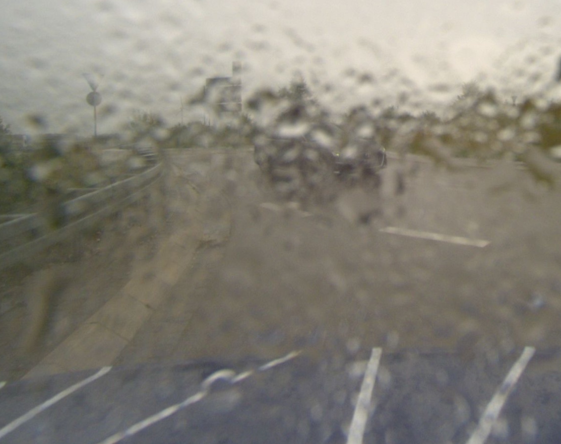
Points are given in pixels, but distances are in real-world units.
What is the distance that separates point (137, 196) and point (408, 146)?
15.2 metres

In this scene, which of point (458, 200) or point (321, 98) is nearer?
point (458, 200)

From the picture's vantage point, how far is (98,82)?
66.6 ft

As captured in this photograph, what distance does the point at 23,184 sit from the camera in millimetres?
12554

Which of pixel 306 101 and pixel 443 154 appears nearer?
pixel 443 154

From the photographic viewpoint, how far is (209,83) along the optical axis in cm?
2843

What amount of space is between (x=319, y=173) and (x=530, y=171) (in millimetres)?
5328

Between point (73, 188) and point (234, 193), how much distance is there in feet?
17.0

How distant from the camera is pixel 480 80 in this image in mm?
45379

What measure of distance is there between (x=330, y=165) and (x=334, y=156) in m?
0.24

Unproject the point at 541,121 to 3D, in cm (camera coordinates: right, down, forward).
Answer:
(975, -352, 1500)

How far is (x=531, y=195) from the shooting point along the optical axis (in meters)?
8.01

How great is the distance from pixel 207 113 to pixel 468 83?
3186cm

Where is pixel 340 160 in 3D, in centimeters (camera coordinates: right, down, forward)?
(144, -141, 1051)

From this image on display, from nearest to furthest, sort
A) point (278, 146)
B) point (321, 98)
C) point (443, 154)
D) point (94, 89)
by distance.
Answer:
1. point (278, 146)
2. point (443, 154)
3. point (94, 89)
4. point (321, 98)

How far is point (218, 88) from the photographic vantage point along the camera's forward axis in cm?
2824

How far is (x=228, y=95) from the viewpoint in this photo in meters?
28.1

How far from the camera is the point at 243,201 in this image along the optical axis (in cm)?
963

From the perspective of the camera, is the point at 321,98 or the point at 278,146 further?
the point at 321,98

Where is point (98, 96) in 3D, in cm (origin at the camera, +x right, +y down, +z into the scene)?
(-742, -541, 2039)

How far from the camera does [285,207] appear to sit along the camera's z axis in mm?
8737

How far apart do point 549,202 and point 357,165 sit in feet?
14.4

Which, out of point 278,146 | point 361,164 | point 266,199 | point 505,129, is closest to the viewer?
point 266,199
